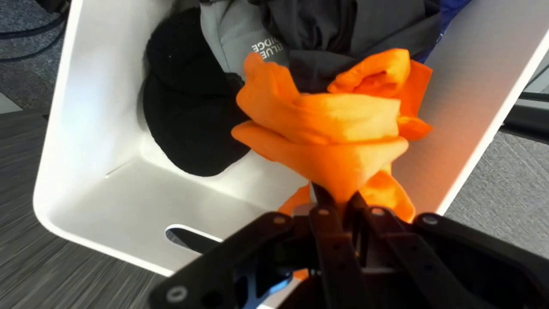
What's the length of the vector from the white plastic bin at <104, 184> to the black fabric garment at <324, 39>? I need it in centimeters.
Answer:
25.2 cm.
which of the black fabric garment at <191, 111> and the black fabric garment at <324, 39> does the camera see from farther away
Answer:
The black fabric garment at <191, 111>.
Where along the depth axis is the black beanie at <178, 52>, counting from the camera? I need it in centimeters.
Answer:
31.2 cm.
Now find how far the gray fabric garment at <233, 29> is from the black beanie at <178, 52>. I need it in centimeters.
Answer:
6.4 cm.
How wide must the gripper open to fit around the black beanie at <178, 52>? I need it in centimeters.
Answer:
6.3 cm.
